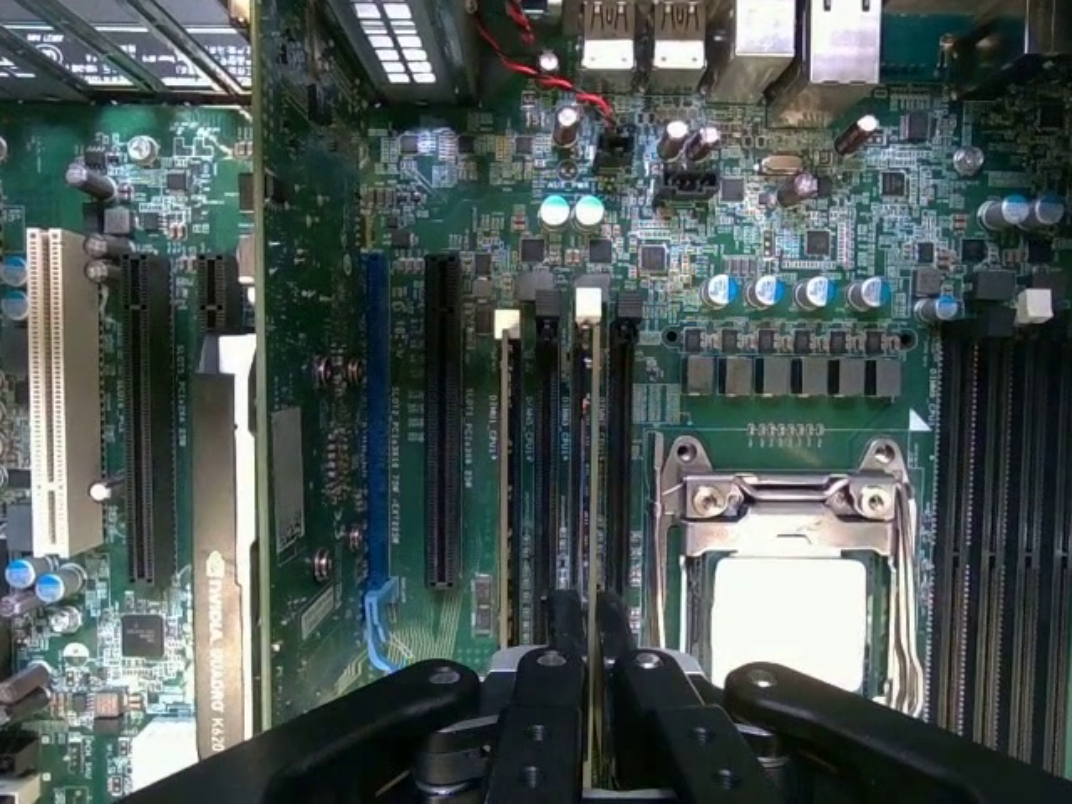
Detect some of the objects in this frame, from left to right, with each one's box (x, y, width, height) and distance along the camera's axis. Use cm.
1. white PCI slot: [27, 228, 77, 330]; 16.9 cm
2. cylindrical capacitor: [35, 563, 50, 42]; 17.9 cm
3. cylindrical capacitor: [65, 162, 52, 41]; 17.6 cm
4. cylindrical capacitor: [84, 233, 48, 27]; 17.2 cm
5. black RAM slot: [122, 255, 54, 331]; 17.6 cm
6. black PCIe slot: [424, 255, 38, 335]; 18.1 cm
7. cylindrical capacitor: [553, 106, 28, 43]; 16.9 cm
8. cylindrical capacitor: [573, 194, 32, 39]; 17.4 cm
9. cylindrical capacitor: [657, 121, 31, 40]; 17.0 cm
10. cylindrical capacitor: [683, 126, 37, 36]; 17.0 cm
11. cylindrical capacitor: [700, 273, 39, 37]; 17.6 cm
12. cylindrical capacitor: [745, 275, 39, 35]; 17.7 cm
13. cylindrical capacitor: [776, 173, 43, 35]; 17.1 cm
14. cylindrical capacitor: [794, 276, 40, 36]; 17.6 cm
15. cylindrical capacitor: [832, 114, 47, 42]; 17.4 cm
16. cylindrical capacitor: [846, 276, 43, 36]; 17.6 cm
17. cylindrical capacitor: [913, 295, 47, 28]; 17.8 cm
18. cylindrical capacitor: [977, 194, 53, 37]; 17.5 cm

